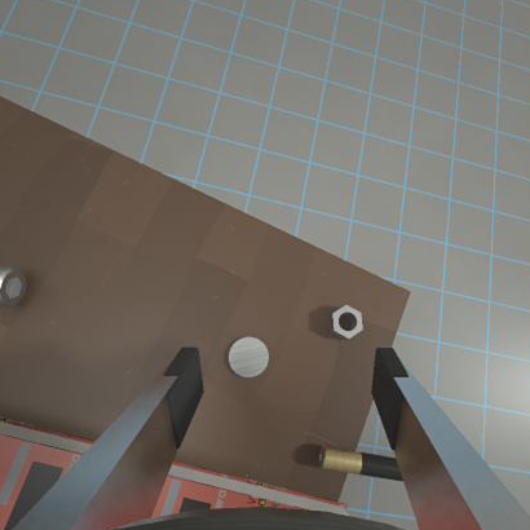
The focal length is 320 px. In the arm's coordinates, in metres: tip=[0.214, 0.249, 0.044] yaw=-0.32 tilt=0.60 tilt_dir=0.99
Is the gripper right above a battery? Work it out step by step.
Battery: at (360, 463)
Where the gripper would land if lowered vertically: (273, 370)
Error right in the image ≈ 0.043 m
Error up in the image ≈ -0.045 m
Image right, in the arm's axes = (cos(yaw), sin(yaw)) = (cos(-0.32), sin(-0.32)) = (0.949, -0.315)
Image up, in the arm's axes = (-sin(yaw), cos(yaw)) = (0.315, 0.949)
Move = error right × image right + error up × image up = 0.043 × (0.949, -0.315) + (-0.045) × (0.315, 0.949) = (0.027, -0.056) m
Target = tip + move = (0.214, 0.249) + (0.027, -0.056) = (0.241, 0.193) m
Distance to move = √(0.027² + (-0.056)²) = 0.062 m
Lined up (within 0.02 m)? 0.062 ≥ 0.02, so no
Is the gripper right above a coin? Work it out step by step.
Coin: at (248, 357)
Where the gripper would land if lowered vertically: (273, 370)
Error right in the image ≈ -0.013 m
Error up in the image ≈ 0.006 m
Image right, in the arm's axes = (cos(yaw), sin(yaw)) = (cos(-0.32), sin(-0.32)) = (0.949, -0.315)
Image up, in the arm's axes = (-sin(yaw), cos(yaw)) = (0.315, 0.949)
Move = error right × image right + error up × image up = -0.013 × (0.949, -0.315) + 0.006 × (0.315, 0.949) = (-0.010, 0.010) m
Target = tip + move = (0.214, 0.249) + (-0.010, 0.010) = (0.204, 0.259) m
Distance to move = √((-0.010)² + 0.010²) = 0.014 m
Lined up (within 0.02 m)? 0.014 < 0.02, so yes
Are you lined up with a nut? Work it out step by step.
Nut: at (353, 318)
Where the gripper would land if lowered vertically: (273, 370)
Error right in the image ≈ 0.044 m
Error up in the image ≈ 0.028 m
Image right, in the arm's axes = (cos(yaw), sin(yaw)) = (cos(-0.32), sin(-0.32)) = (0.949, -0.315)
Image up, in the arm's axes = (-sin(yaw), cos(yaw)) = (0.315, 0.949)
Move = error right × image right + error up × image up = 0.044 × (0.949, -0.315) + 0.028 × (0.315, 0.949) = (0.051, 0.013) m
Target = tip + move = (0.214, 0.249) + (0.051, 0.013) = (0.265, 0.262) m
Distance to move = √(0.051² + 0.013²) = 0.053 m
Lined up (within 0.02 m)? 0.053 ≥ 0.02, so no
